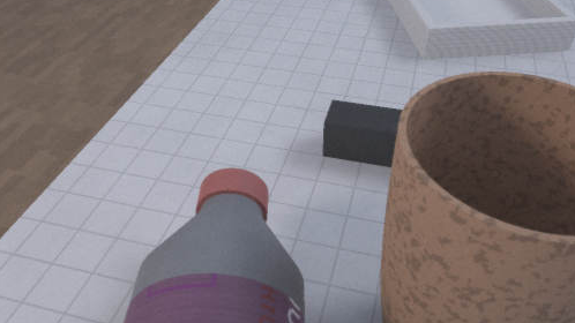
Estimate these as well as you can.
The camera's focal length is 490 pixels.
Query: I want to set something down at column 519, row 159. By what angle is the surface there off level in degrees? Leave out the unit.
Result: 88
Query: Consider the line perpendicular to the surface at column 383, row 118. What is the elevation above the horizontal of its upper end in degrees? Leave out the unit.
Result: 90
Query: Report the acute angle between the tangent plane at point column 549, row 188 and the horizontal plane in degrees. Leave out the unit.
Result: 88
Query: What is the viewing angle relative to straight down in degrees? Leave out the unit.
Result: 48
